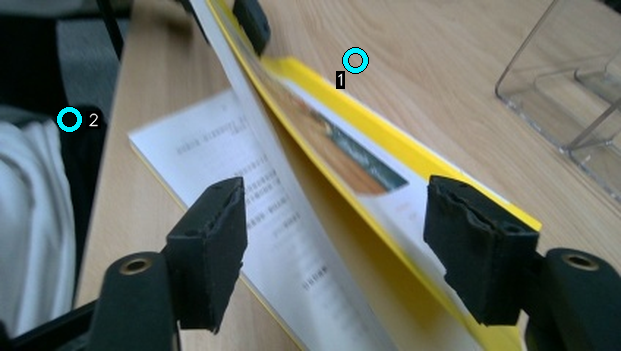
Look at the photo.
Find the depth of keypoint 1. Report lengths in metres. 0.303 m
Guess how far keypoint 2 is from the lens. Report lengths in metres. 0.317 m
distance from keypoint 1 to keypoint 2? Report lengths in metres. 0.290 m
